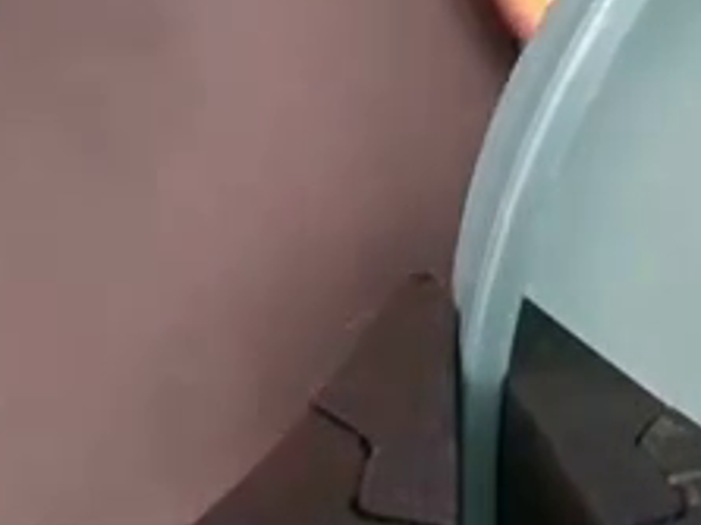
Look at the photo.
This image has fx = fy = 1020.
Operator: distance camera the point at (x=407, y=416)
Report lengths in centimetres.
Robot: 7.5
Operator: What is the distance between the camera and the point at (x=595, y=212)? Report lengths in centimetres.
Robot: 11.2
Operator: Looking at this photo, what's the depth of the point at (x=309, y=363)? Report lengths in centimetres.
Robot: 33.6
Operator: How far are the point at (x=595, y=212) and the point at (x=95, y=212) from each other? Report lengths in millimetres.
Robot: 249
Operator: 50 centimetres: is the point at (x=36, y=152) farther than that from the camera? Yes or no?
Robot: No
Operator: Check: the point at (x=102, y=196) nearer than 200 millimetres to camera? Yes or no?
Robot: No
